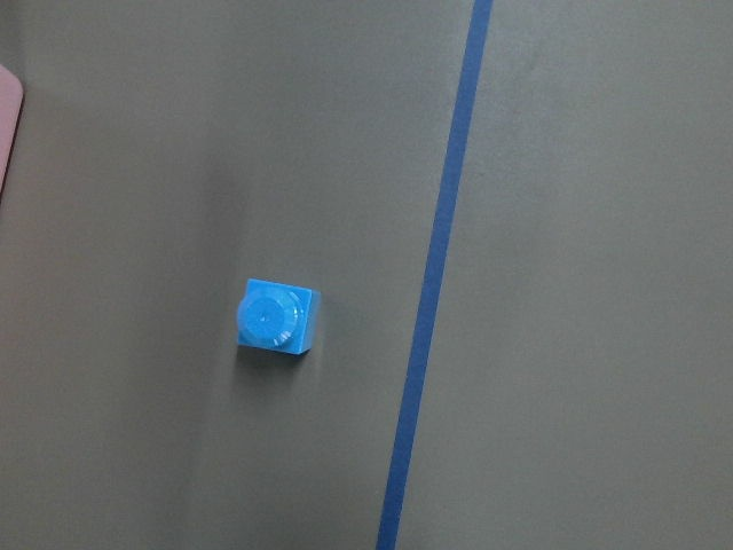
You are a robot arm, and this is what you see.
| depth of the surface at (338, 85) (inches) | 11.7 |
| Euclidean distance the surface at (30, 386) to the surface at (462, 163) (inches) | 10.5 |
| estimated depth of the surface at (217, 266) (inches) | 11.4 |
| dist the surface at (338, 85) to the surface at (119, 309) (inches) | 6.8 |
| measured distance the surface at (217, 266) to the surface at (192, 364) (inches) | 2.2 |
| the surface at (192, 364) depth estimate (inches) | 11.3 |
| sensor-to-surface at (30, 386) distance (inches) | 11.3 |
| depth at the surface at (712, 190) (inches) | 11.3 |
